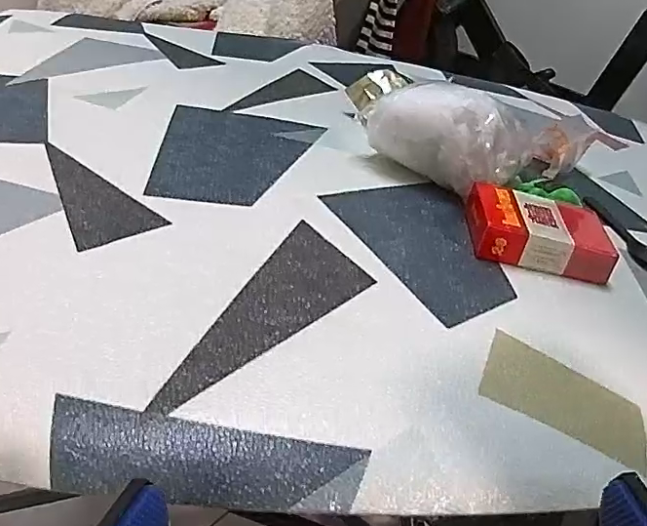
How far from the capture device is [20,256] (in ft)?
0.87

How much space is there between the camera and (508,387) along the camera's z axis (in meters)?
0.25

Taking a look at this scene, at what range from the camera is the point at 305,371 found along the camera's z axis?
0.24 meters

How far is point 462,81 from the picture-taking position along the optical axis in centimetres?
67.8

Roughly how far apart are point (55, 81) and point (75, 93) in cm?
3.3

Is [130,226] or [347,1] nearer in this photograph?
[130,226]

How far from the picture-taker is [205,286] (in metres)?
0.27

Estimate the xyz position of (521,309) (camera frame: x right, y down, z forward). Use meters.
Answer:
(0.104, 0.024, 0.304)

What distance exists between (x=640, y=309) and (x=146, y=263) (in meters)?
0.28

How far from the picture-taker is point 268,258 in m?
0.30

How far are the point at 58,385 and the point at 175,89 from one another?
1.078 ft

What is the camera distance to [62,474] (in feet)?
0.61

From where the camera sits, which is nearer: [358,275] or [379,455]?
[379,455]

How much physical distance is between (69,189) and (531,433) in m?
0.27

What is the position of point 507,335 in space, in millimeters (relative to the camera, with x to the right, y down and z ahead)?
(90, 35, 283)

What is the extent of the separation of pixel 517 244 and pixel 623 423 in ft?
0.40

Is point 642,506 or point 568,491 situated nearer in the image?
point 642,506

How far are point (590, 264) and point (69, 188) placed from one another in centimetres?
30.7

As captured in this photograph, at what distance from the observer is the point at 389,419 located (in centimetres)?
22.7

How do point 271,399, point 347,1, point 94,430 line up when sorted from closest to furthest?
point 94,430 < point 271,399 < point 347,1

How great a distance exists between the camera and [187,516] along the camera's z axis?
68.2 cm

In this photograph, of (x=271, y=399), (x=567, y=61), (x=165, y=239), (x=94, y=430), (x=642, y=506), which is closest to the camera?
(x=642, y=506)

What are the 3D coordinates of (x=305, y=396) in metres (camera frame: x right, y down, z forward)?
(-0.007, 0.052, 0.229)
